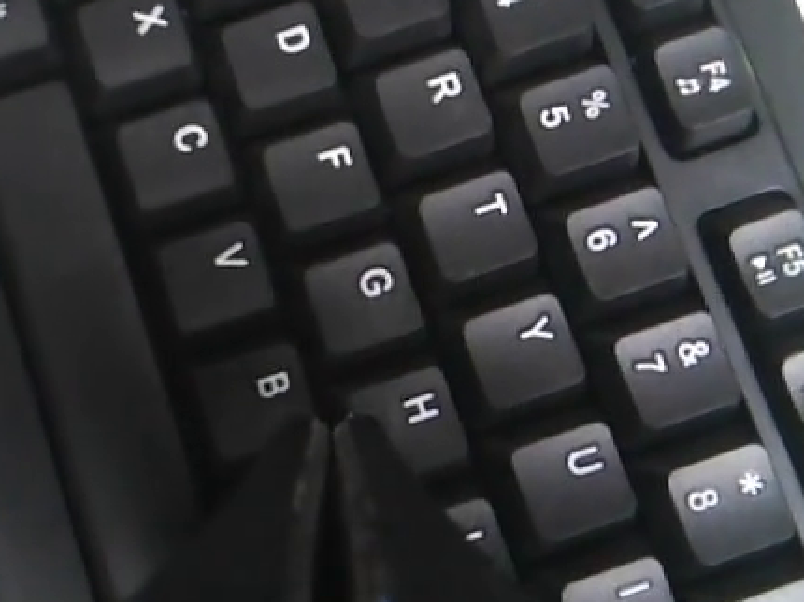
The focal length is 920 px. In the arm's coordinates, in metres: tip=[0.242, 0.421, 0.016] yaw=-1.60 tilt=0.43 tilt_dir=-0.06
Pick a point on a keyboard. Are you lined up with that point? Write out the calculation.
Keyboard: at (466, 154)
Where the gripper would land: (327, 521)
Gap right in the image ≈ 0.019 m
Gap up in the image ≈ 0.053 m
Image right, in the arm's axes = (cos(yaw), sin(yaw)) = (cos(-1.60), sin(-1.60)) = (-0.029, -1.000)
Image up, in the arm's axes = (-sin(yaw), cos(yaw)) = (1.000, -0.029)
Move = gap right · image right + gap up · image up = 0.019 · (-0.029, -1.000) + 0.053 · (1.000, -0.029) = (0.052, -0.021) m
New position = tip + move = (0.242, 0.421) + (0.052, -0.021) = (0.294, 0.400) m
Length of the move = √(0.052² + (-0.021)²) = 0.056 m
Lined up (within 0.02 m)? 0.056 ≥ 0.02, so no
